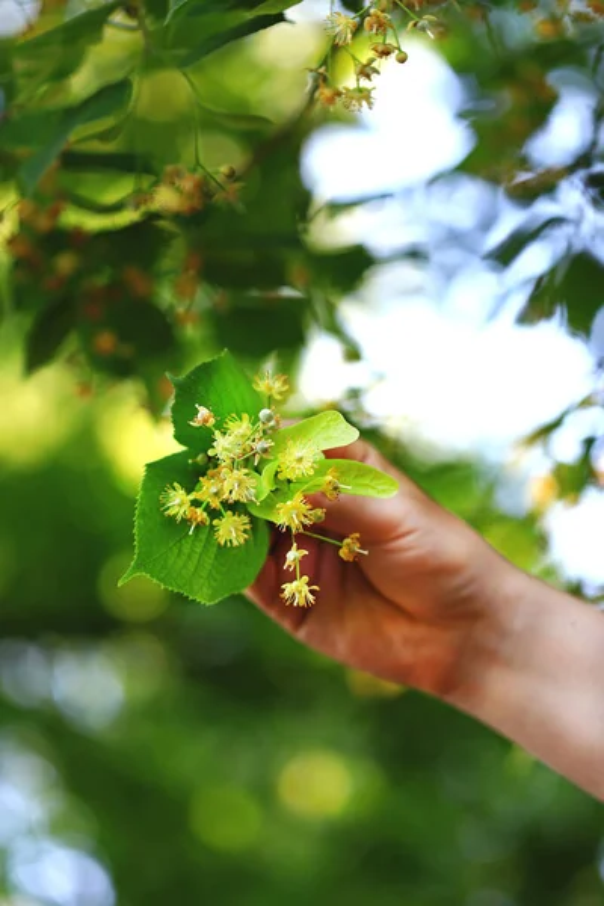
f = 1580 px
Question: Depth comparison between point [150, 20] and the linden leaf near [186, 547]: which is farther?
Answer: point [150, 20]

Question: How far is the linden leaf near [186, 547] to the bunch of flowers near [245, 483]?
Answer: approx. 3.2 cm

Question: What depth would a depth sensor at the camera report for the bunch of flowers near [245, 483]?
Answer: approx. 52.1 cm

